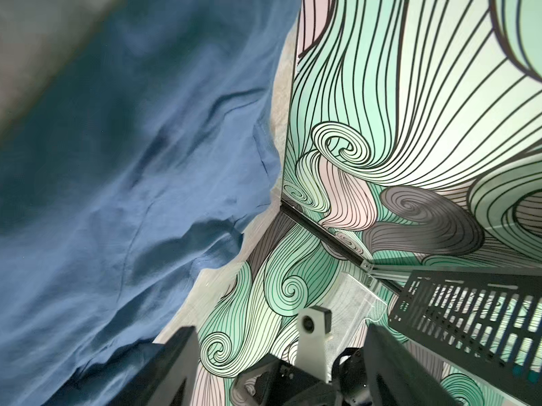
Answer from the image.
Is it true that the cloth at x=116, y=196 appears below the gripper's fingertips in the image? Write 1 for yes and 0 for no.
0

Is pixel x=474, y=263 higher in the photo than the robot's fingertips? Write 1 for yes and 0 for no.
1

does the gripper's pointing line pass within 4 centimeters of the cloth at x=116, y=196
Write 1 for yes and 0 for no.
0

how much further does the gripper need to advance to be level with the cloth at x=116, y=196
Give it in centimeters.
About 4.3 centimeters

